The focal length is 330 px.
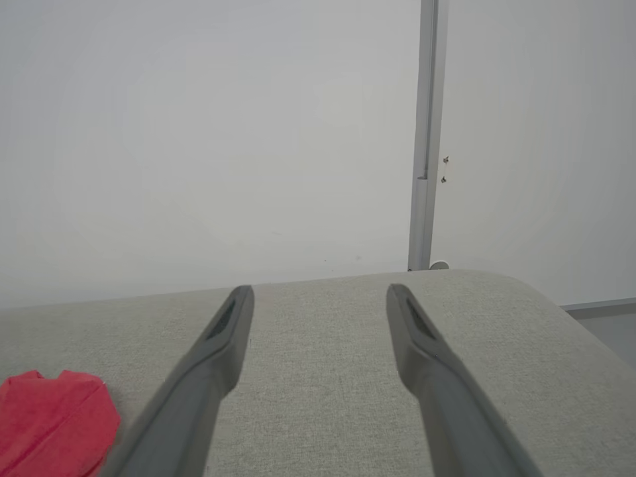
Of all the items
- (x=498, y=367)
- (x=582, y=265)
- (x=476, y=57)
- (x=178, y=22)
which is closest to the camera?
(x=498, y=367)

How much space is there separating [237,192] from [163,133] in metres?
0.145

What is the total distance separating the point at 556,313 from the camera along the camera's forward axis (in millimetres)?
393

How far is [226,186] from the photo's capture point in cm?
55.5

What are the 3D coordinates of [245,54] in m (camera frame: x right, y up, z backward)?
(-0.108, 0.273, -0.481)

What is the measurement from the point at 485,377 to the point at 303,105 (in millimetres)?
440

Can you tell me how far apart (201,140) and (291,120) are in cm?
14.7

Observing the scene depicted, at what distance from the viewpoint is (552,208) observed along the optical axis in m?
0.702

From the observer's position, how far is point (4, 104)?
46.1cm

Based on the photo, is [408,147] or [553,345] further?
[408,147]

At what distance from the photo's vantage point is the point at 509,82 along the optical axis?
0.589m

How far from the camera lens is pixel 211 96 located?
0.497 m

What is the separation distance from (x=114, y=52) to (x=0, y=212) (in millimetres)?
334

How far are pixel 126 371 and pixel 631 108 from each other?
951 millimetres

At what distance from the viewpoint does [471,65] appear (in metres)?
0.569

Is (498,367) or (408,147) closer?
(498,367)

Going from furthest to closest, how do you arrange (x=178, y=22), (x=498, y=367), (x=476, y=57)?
(x=476, y=57), (x=178, y=22), (x=498, y=367)

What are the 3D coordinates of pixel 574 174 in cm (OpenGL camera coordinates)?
(52.9, 13.2, -67.7)

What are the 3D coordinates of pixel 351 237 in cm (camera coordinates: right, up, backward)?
(6.3, 0.2, -62.4)

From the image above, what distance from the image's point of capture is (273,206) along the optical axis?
581mm

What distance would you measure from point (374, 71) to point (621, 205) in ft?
2.115

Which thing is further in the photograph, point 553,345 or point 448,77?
point 448,77

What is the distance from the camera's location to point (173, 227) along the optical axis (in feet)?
1.878
